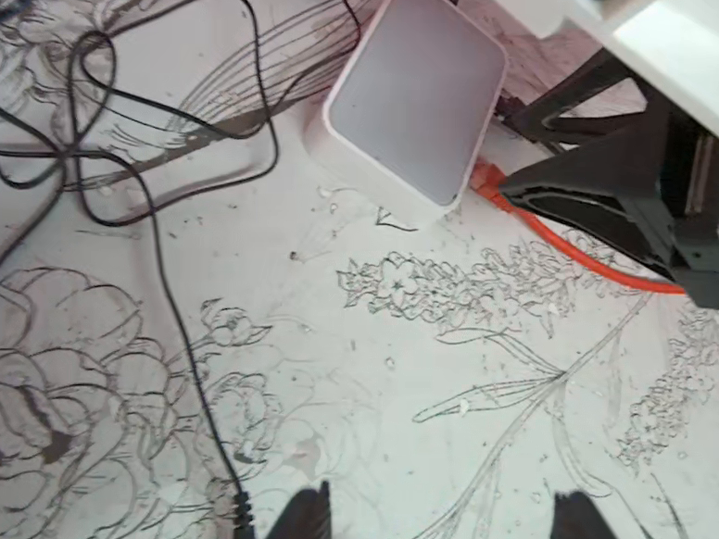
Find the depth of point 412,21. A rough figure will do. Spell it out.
Twenty-eight centimetres.

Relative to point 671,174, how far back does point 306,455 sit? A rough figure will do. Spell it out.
Six centimetres.

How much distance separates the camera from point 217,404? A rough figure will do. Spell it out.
Twenty-three centimetres.

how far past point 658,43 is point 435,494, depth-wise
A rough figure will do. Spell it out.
Eleven centimetres.

